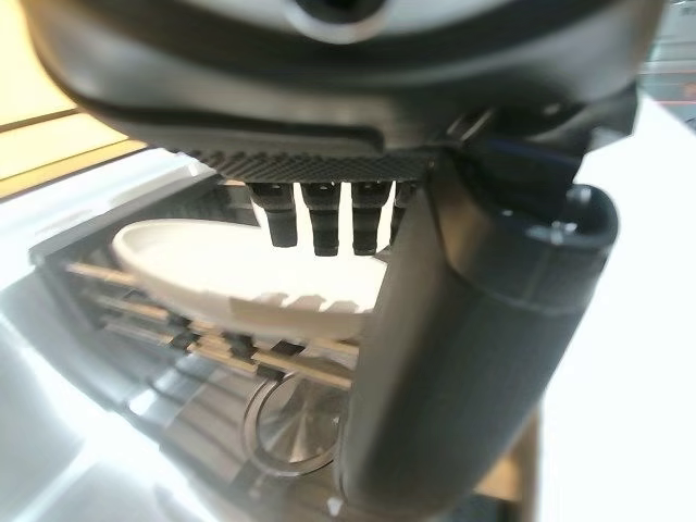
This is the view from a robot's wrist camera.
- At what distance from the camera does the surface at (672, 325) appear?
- 5.8 inches.
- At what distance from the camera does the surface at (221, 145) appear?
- 2.4 inches.
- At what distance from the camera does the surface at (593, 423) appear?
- 5.1 inches.
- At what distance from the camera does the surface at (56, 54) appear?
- 1.8 inches.
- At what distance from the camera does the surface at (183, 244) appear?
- 9.6 inches.
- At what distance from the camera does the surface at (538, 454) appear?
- 4.8 inches.
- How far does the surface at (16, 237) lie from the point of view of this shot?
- 10.8 inches.
